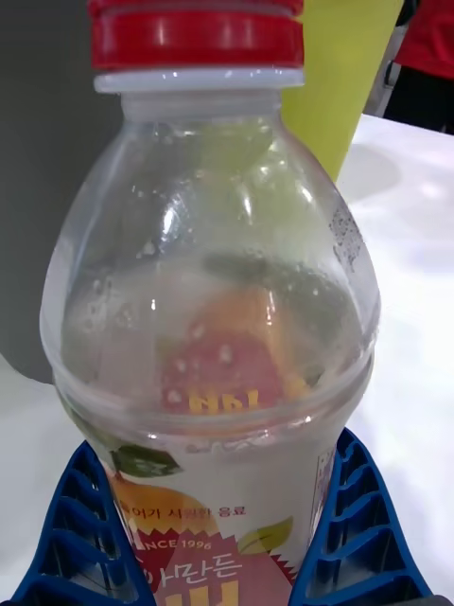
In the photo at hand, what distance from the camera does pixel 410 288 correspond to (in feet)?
1.22

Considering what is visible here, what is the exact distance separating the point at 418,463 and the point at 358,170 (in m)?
0.47

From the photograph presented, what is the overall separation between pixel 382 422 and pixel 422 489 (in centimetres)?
4.6

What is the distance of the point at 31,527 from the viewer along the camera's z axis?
0.20m

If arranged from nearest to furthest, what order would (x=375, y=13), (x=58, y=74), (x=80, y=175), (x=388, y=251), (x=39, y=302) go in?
1. (x=58, y=74)
2. (x=80, y=175)
3. (x=39, y=302)
4. (x=375, y=13)
5. (x=388, y=251)

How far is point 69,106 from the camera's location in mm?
139

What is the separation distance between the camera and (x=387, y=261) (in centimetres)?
40.2

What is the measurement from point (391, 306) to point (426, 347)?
5.1 centimetres

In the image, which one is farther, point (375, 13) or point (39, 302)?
point (375, 13)

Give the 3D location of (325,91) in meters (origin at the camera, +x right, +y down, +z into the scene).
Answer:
(0.094, -0.200, 0.346)

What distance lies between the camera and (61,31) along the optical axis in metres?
0.12

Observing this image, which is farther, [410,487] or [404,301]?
[404,301]

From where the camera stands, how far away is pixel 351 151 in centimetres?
64.1

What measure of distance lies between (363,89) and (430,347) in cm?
25.7

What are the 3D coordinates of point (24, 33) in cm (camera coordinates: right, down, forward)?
(-6.6, -8.9, 12.1)

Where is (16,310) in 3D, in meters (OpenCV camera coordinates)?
(-0.120, 0.003, 0.211)

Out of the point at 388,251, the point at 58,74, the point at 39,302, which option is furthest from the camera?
the point at 388,251

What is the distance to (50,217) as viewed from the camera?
0.551 feet

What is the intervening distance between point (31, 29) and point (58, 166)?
4.6cm

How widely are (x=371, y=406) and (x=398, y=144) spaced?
0.59 m

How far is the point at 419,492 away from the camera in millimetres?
225

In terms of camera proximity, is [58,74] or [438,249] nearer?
[58,74]

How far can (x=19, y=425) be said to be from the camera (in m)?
0.24
